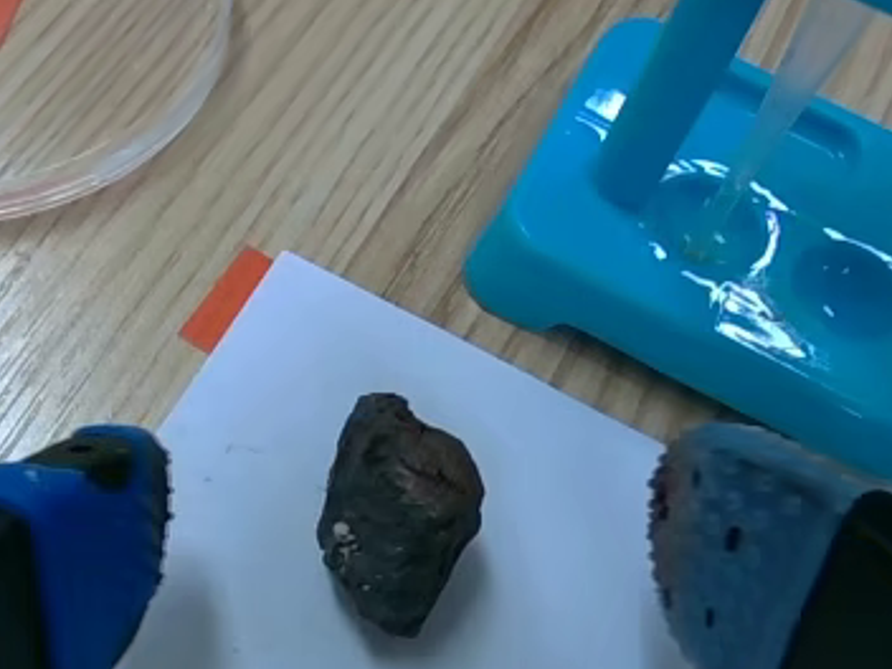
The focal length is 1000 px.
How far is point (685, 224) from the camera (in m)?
0.14
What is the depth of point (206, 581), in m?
0.13
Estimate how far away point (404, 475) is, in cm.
11.4
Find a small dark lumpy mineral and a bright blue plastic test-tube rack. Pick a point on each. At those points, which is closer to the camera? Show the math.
Small dark lumpy mineral: pixel (396, 510), depth ≈ 11.4 cm
Bright blue plastic test-tube rack: pixel (872, 226), depth ≈ 14.4 cm
Compare the depths: 11.4 < 14.4
Closer to the camera: small dark lumpy mineral
